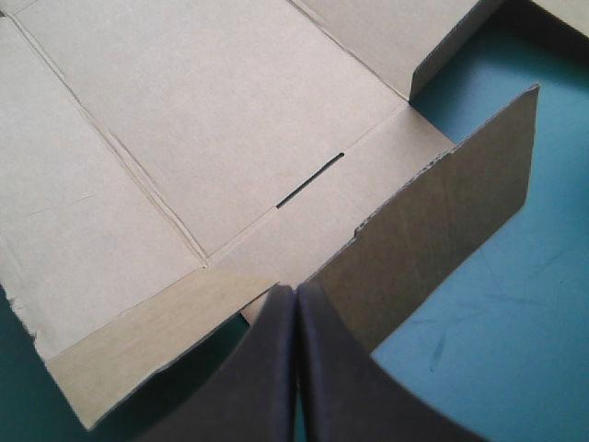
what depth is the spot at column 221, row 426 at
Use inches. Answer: 2.4 in.
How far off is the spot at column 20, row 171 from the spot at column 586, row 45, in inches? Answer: 15.1 in.
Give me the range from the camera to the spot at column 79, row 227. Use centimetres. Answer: 27.8 cm.
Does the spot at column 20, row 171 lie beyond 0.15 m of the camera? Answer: Yep.
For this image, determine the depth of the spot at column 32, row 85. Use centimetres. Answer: 31.2 cm.
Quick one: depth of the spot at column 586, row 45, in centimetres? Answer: 31.3 cm.
